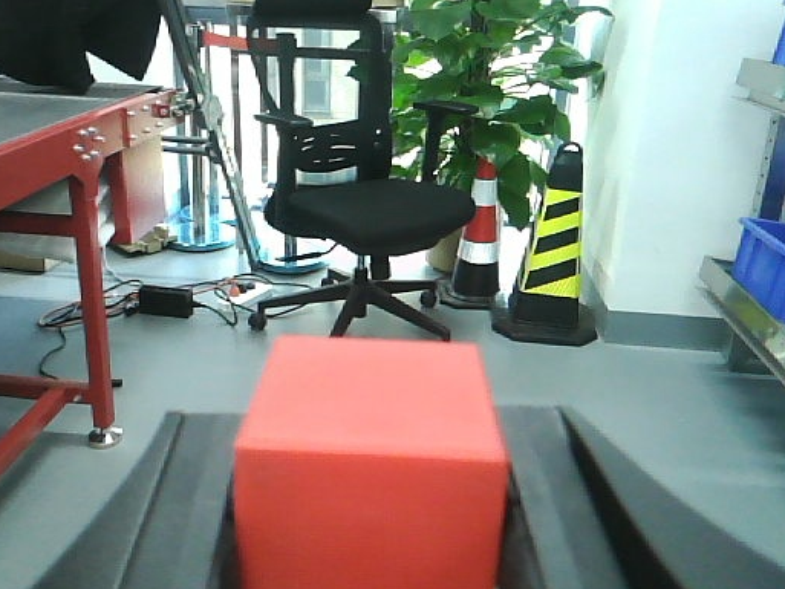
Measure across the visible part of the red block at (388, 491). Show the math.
True size ≈ 3.0 cm
Edge pixels: (234, 491), (505, 491)
Apparent size = 505 − 234 = 271 px
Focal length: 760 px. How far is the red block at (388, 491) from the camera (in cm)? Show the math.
Depth = focal length × true size ÷ apparent size = 760 × 3.0 ÷ 271 = 8.4 cm
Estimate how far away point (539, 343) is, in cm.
233.4
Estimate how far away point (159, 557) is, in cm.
7.6
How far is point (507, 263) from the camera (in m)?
2.925
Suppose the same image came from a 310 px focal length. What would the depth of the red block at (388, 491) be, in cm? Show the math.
Depth = focal length × true size ÷ apparent size = 310 × 3.0 ÷ 271 = 3.4 cm
